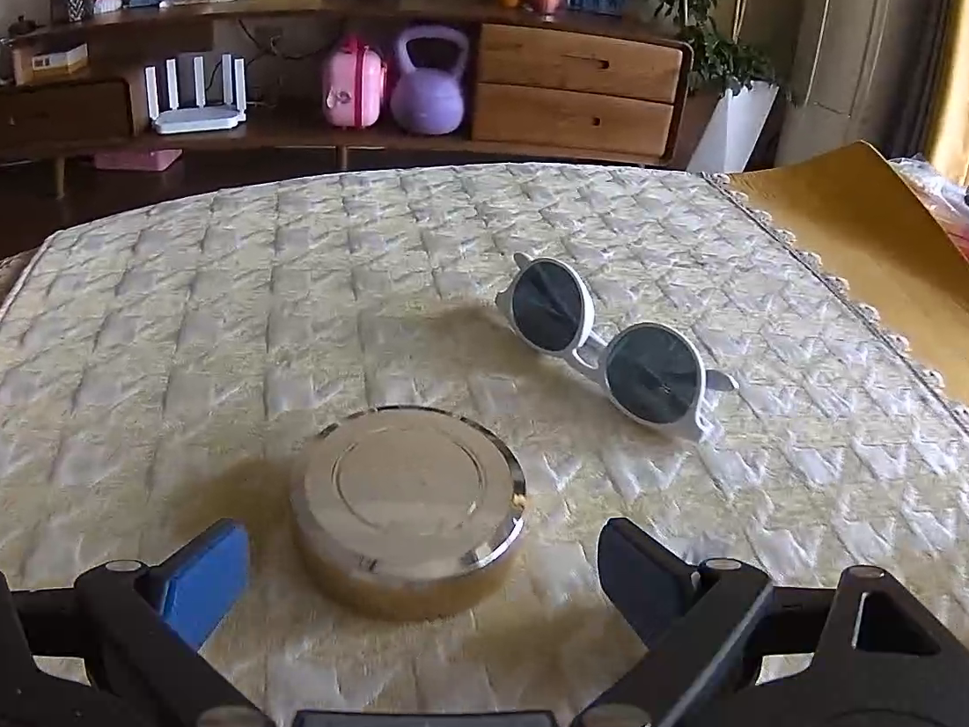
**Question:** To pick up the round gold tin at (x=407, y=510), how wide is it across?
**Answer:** 7.1 cm

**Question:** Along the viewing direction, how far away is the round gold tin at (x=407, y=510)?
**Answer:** 19.5 cm

